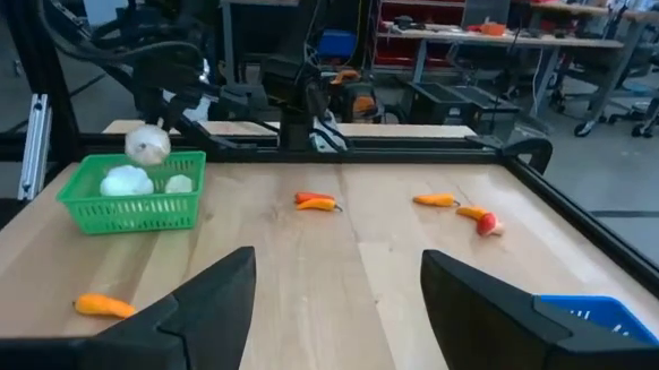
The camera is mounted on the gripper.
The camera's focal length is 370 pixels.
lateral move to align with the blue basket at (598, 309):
22.8 cm right
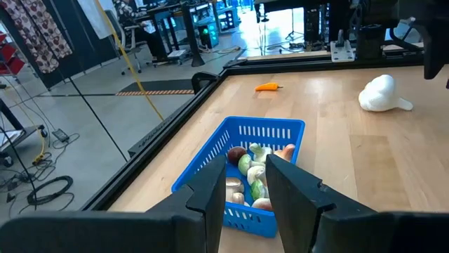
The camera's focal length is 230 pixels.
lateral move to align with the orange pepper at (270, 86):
9.0 cm right
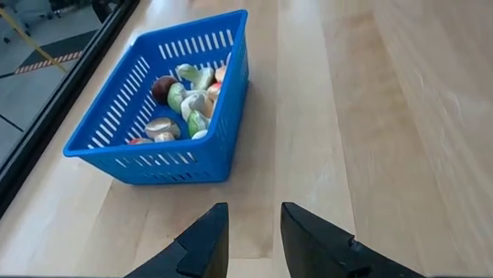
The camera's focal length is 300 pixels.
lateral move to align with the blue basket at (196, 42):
4.2 cm left
